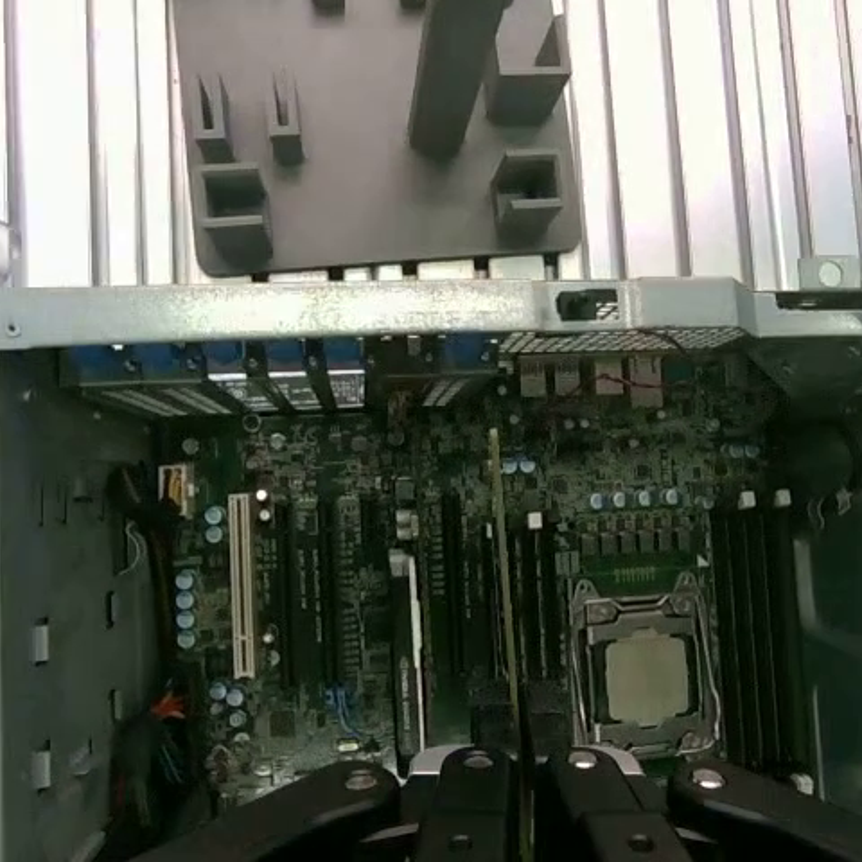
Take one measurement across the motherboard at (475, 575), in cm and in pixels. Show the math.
Physical span ≈ 27.1 cm
Edge pixels: (174, 605), (710, 552)
Apparent span = √((710 − 174)² + (605 − 552)²) = 539 px
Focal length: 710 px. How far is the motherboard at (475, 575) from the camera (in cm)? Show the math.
Distance from the camera = focal length × physical span / apparent span = 710 × 27.1 / 539 = 35.7 cm
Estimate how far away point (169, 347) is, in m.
0.227
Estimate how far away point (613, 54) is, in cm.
41.5
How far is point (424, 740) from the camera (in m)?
0.291
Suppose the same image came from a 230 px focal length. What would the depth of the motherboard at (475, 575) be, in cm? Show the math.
Distance from the camera = focal length × physical span / apparent span = 230 × 27.1 / 539 = 11.6 cm
